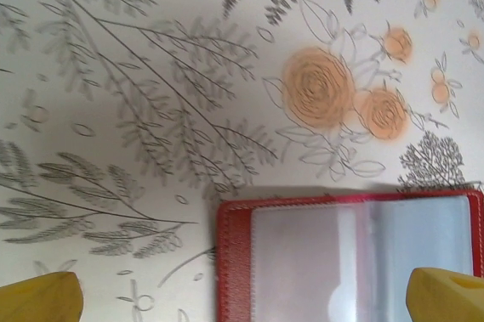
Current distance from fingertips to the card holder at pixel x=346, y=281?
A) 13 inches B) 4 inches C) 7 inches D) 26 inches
B) 4 inches
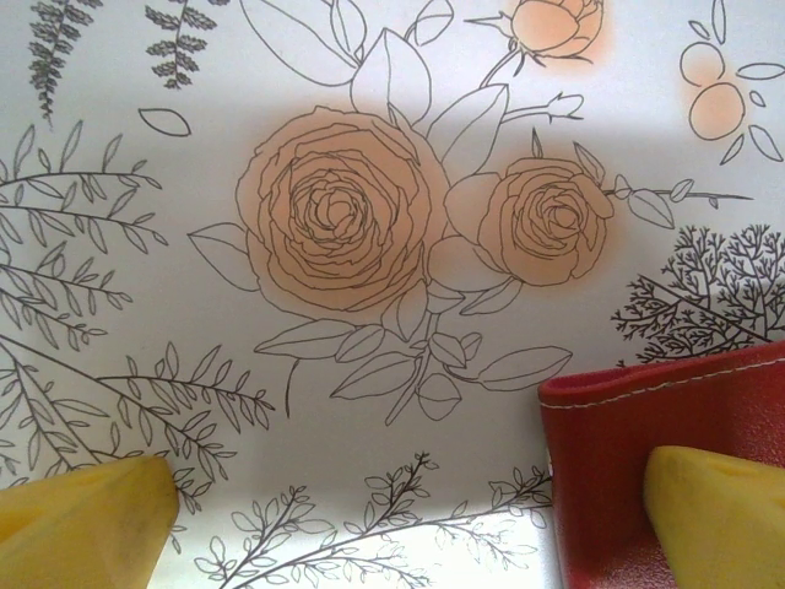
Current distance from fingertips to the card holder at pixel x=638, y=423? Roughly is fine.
2 inches
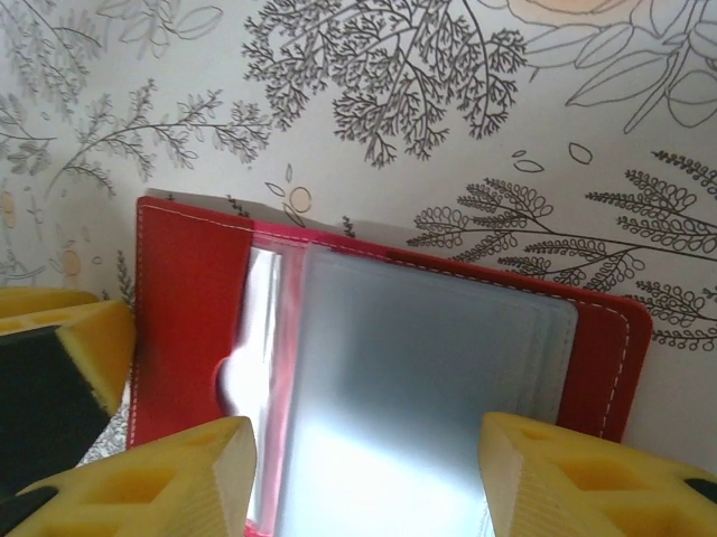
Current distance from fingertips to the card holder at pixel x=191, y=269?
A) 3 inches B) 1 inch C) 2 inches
A) 3 inches
